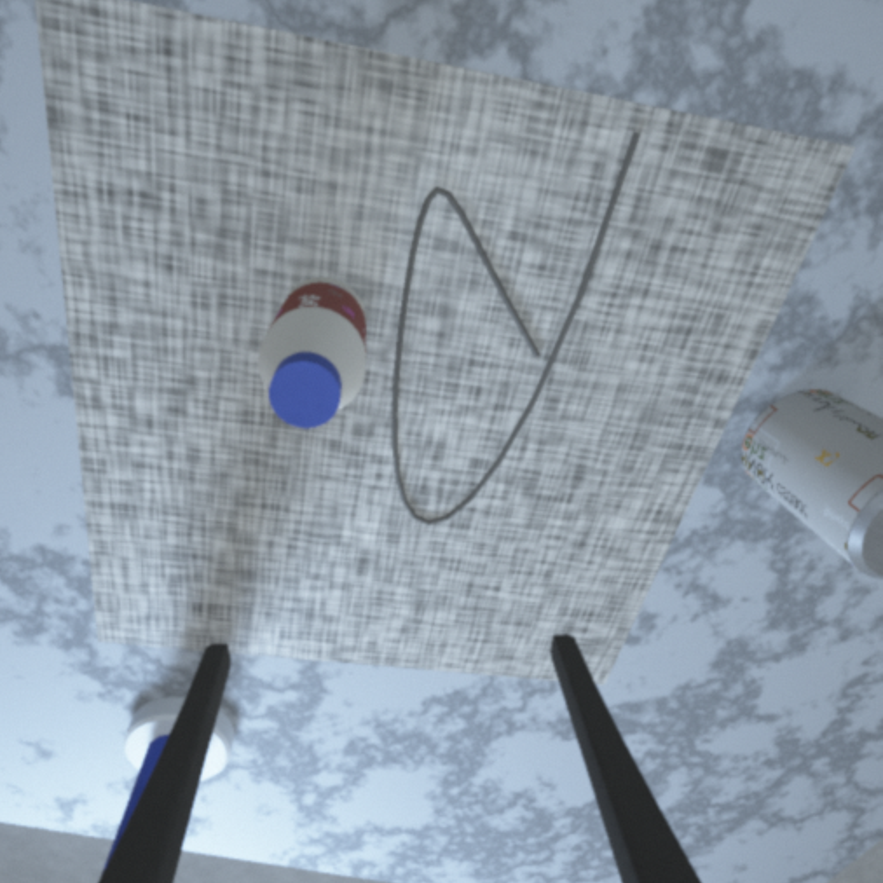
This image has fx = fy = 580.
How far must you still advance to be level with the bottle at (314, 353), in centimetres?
Roughly 13.7 centimetres.
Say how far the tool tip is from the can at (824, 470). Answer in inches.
It's 12.2 inches.
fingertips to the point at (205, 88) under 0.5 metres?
Yep
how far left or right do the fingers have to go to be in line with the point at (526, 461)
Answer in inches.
3.8 inches to the right.
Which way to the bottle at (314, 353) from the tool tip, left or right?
Left, judging by the image.
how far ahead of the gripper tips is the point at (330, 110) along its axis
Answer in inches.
Approx. 9.8 inches.
